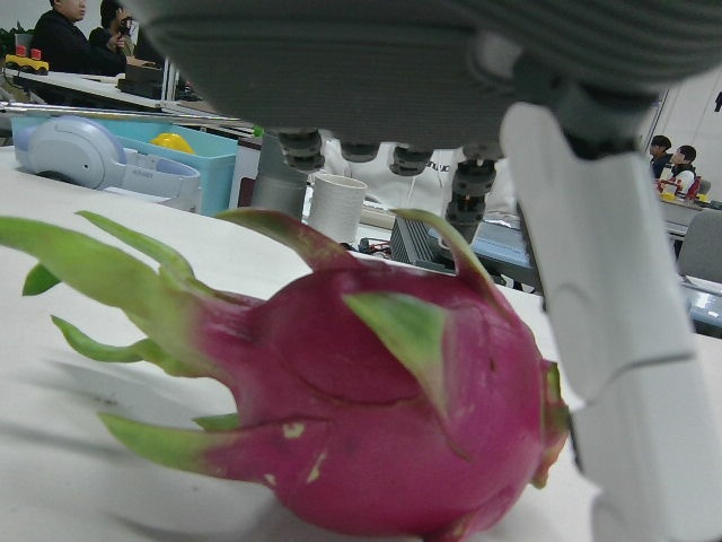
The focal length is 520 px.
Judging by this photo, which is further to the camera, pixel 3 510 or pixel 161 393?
pixel 161 393

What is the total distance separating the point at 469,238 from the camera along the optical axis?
218mm

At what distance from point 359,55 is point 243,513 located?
0.566 ft

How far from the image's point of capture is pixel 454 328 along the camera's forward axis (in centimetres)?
14.9

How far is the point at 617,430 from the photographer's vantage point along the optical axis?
7.1cm

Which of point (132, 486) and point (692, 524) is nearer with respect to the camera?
point (692, 524)

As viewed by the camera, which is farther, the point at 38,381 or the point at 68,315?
the point at 68,315

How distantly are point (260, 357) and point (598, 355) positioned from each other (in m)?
0.116

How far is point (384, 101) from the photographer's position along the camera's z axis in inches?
3.59

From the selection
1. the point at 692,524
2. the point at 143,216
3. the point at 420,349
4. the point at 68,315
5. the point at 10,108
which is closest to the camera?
the point at 692,524

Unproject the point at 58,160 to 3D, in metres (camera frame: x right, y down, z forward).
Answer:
(-0.315, -0.111, 0.537)

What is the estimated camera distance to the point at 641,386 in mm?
68

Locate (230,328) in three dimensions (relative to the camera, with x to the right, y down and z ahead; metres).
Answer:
(-0.044, 0.020, 0.174)

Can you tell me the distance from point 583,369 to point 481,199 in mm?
131

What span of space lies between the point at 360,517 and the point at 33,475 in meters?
0.122

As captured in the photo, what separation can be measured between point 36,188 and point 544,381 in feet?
1.679

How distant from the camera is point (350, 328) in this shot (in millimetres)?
158

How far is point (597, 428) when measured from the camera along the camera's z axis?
7.5cm

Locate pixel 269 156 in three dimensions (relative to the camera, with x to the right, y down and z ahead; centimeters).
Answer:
(-12.5, -14.9, 69.3)

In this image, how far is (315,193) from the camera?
80.1cm

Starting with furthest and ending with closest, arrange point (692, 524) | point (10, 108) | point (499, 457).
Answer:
point (10, 108) → point (499, 457) → point (692, 524)

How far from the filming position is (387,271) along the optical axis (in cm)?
17.8

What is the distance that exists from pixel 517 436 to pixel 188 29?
0.469 ft
